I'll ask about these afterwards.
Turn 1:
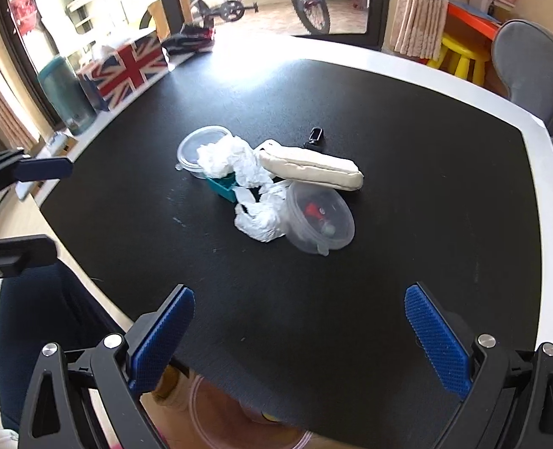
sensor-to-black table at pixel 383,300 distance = 18 cm
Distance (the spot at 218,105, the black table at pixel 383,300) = 31 cm
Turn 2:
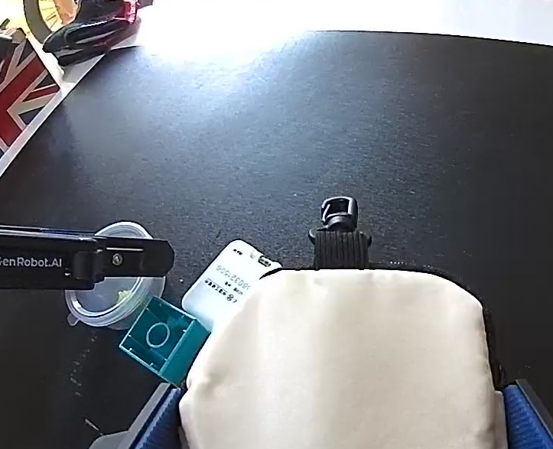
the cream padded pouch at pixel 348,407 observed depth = 10 cm
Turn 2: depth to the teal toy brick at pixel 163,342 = 21 cm
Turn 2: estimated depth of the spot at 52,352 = 26 cm
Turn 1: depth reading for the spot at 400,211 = 22 cm
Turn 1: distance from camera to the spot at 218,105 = 33 cm
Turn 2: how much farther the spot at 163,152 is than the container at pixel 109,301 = 10 cm
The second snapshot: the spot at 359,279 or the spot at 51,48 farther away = the spot at 51,48
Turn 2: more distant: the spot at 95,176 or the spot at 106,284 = the spot at 95,176
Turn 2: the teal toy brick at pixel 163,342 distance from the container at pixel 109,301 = 5 cm
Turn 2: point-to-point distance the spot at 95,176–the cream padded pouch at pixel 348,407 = 31 cm
